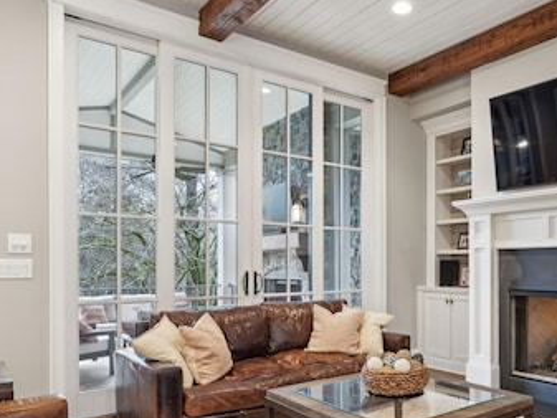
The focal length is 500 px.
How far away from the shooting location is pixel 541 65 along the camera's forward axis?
12.4 ft

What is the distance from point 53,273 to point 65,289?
0.42 feet

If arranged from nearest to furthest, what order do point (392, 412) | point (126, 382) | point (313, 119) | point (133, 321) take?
point (392, 412), point (126, 382), point (133, 321), point (313, 119)

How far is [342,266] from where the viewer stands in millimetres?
4836

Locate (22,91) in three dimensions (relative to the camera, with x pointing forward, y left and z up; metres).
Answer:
(3.51, 1.56, 0.71)

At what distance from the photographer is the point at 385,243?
4929 millimetres

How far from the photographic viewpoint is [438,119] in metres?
5.15

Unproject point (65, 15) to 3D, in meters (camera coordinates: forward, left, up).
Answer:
(3.76, 1.38, 1.27)

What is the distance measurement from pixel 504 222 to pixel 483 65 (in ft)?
4.56

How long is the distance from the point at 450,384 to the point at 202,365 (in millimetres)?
1477

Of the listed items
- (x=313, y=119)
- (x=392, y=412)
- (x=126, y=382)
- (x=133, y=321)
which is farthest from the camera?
(x=313, y=119)

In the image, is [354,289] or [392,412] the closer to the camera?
[392,412]

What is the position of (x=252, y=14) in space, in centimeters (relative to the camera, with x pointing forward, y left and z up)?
(369, 15, 134)

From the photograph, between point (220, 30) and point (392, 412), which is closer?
point (392, 412)

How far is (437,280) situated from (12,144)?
3.86 meters

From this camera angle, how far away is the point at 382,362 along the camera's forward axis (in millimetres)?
2355

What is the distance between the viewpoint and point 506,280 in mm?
3864

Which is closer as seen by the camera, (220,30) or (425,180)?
(220,30)

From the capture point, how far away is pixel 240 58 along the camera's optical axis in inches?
171

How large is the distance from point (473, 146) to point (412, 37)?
1073 mm

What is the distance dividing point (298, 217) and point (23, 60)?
2.27 metres

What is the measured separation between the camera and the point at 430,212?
519 centimetres

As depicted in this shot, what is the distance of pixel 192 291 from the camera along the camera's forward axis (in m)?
4.00
